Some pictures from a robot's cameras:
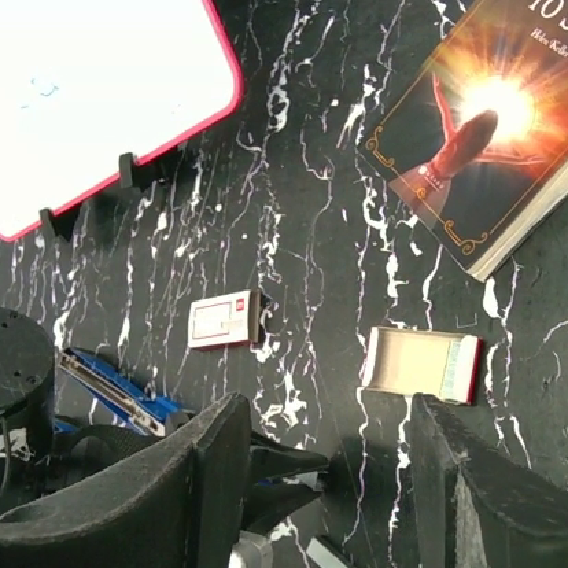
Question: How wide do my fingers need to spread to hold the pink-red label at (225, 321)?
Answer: 4.2cm.

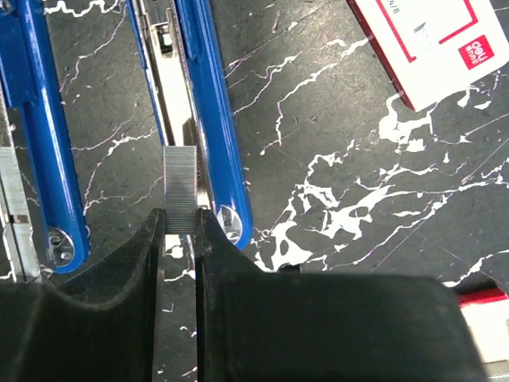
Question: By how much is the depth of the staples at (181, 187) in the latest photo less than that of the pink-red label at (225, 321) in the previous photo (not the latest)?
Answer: 31.8cm.

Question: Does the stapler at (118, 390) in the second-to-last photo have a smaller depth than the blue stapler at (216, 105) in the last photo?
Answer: No.

